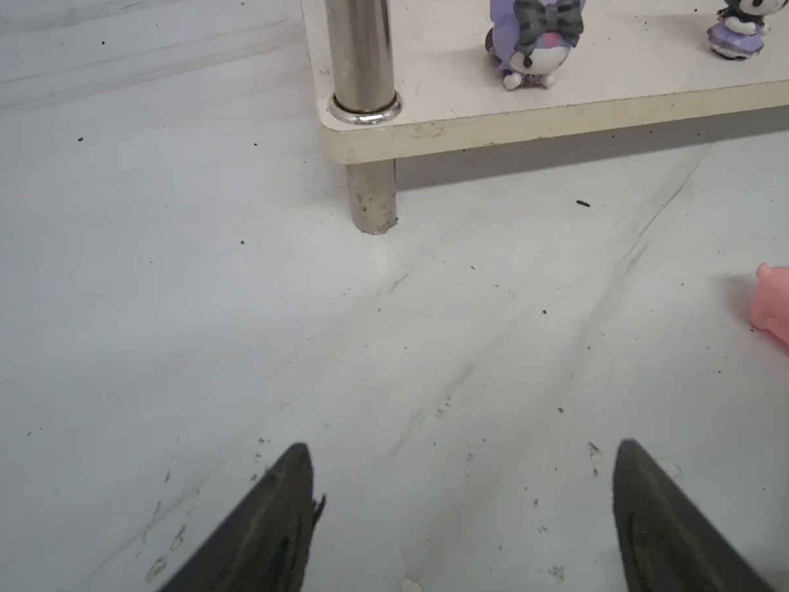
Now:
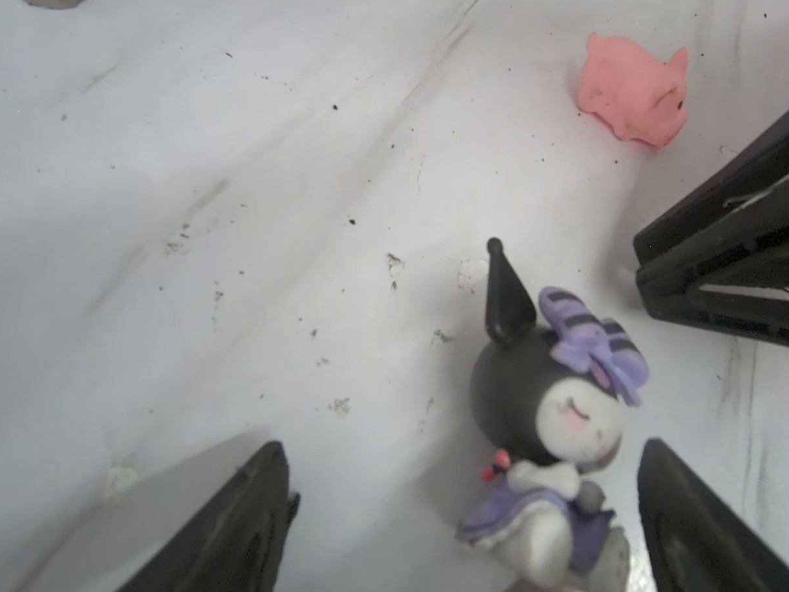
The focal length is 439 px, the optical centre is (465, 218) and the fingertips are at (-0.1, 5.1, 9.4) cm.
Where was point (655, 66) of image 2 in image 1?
out of view
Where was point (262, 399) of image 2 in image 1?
[500, 551]
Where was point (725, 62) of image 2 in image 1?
out of view
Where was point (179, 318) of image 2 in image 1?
[445, 469]
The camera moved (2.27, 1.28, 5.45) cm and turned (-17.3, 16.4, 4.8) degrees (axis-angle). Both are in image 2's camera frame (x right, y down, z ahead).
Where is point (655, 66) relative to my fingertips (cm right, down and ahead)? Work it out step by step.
Match in image 1: out of view, so can't triangulate
Estimated depth ≈ 16.9 cm
Right of the camera ≈ 7.3 cm
Down from the camera ≈ -5.5 cm
Offset = (right, down, depth) - fingertips = (7.3, -5.5, 16.9) - (-0.1, 5.1, 9.4) = (7.4, -10.6, 7.5) cm
Between the fingers? no
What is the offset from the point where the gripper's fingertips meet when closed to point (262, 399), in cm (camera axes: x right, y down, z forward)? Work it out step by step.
Match in image 1: (500, 551)
Lens distortion: small
Without the rotation = (500, 551) rotated by (17.3, -16.4, -4.8) degrees = (396, 380)
Disparity in x = 396 - 262 = 134 px
Pixels from centre = 396 - 465 = -69 px
Depth = (focal length · move right - pixels from centre · move ahead) / disparity = (439 · 2.27 - (-69) · 5.45) / 134 = (996.53 - (-376.05)) / 134 = 1372.58 / 134 = 10.2 cm
Right of the camera ≈ -4.7 cm
Down from the camera ≈ 3.9 cm
Offset = (right, down, depth) - fingertips = (-4.7, 3.9, 10.2) - (-0.1, 5.1, 9.4) = (-4.6, -1.2, 0.8) cm
Between the fingers? maybe
